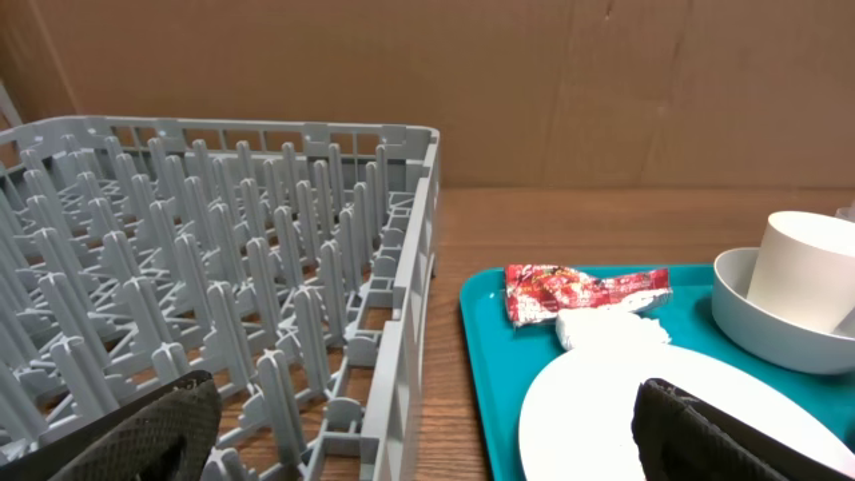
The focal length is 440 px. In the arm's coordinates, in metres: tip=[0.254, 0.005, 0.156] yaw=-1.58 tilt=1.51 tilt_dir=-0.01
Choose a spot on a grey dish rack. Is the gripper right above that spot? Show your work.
Grey dish rack: pixel (189, 241)
Spot straight below the gripper: below the image
Offset right in the image ≈ -0.166 m
Offset up in the image ≈ 0.199 m
Image right, in the arm's axes = (cos(yaw), sin(yaw)) = (cos(-1.58), sin(-1.58)) = (-0.009, -1.000)
Image up, in the arm's axes = (-sin(yaw), cos(yaw)) = (1.000, -0.009)
Move = offset right * image right + offset up * image up = -0.166 * (-0.009, -1.000) + 0.199 * (1.000, -0.009) = (0.200, 0.164) m
Goal = tip + move = (0.254, 0.005) + (0.200, 0.164) = (0.454, 0.169) m
Distance to move = sqrt(0.200^2 + 0.164^2) = 0.259 m
Lined up (within 0.02 m)? 0.259 >= 0.02, so no
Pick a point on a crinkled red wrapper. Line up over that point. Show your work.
Crinkled red wrapper: pixel (548, 289)
Spot straight below the gripper: below the image
Offset right in the image ≈ 0.104 m
Offset up in the image ≈ 0.226 m
Image right, in the arm's axes = (cos(yaw), sin(yaw)) = (cos(-1.58), sin(-1.58)) = (-0.009, -1.000)
Image up, in the arm's axes = (-sin(yaw), cos(yaw)) = (1.000, -0.009)
Move = offset right * image right + offset up * image up = 0.104 * (-0.009, -1.000) + 0.226 * (1.000, -0.009) = (0.225, -0.106) m
Goal = tip + move = (0.254, 0.005) + (0.225, -0.106) = (0.479, -0.101) m
Distance to move = sqrt(0.225^2 + (-0.106)^2) = 0.249 m
Lined up already (within 0.02 m)? 0.249 >= 0.02, so no
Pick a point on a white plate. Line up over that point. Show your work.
White plate: pixel (577, 445)
Spot straight below the gripper: below the image
Offset right in the image ≈ 0.094 m
Offset up in the image ≈ 0.096 m
Image right, in the arm's axes = (cos(yaw), sin(yaw)) = (cos(-1.58), sin(-1.58)) = (-0.009, -1.000)
Image up, in the arm's axes = (-sin(yaw), cos(yaw)) = (1.000, -0.009)
Move = offset right * image right + offset up * image up = 0.094 * (-0.009, -1.000) + 0.096 * (1.000, -0.009) = (0.095, -0.095) m
Goal = tip + move = (0.254, 0.005) + (0.095, -0.095) = (0.349, -0.090) m
Distance to move = sqrt(0.095^2 + (-0.095)^2) = 0.134 m
Lined up already (within 0.02 m)? 0.134 >= 0.02, so no
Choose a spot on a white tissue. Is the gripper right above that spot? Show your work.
White tissue: pixel (585, 326)
Spot straight below the gripper: below the image
Offset right in the image ≈ 0.119 m
Offset up in the image ≈ 0.176 m
Image right, in the arm's axes = (cos(yaw), sin(yaw)) = (cos(-1.58), sin(-1.58)) = (-0.009, -1.000)
Image up, in the arm's axes = (-sin(yaw), cos(yaw)) = (1.000, -0.009)
Move = offset right * image right + offset up * image up = 0.119 * (-0.009, -1.000) + 0.176 * (1.000, -0.009) = (0.175, -0.121) m
Goal = tip + move = (0.254, 0.005) + (0.175, -0.121) = (0.429, -0.116) m
Distance to move = sqrt(0.175^2 + (-0.121)^2) = 0.213 m
Lined up (within 0.02 m)? 0.213 >= 0.02, so no
